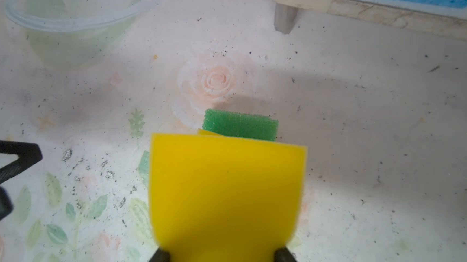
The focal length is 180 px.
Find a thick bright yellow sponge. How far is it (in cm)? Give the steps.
Location: (225, 189)
Edges: (149, 210), (298, 215)
Size in pixels = sqrt((298 - 149)^2 + (215 - 210)^2) = 149 px
Physical size: about 6.5 cm
Distance = focal length * physical size / size in pixels = 180 * 6.5 / 149 = 7.9 cm
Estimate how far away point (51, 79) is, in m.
0.26
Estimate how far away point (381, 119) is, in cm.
18.4
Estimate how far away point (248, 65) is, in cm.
21.2
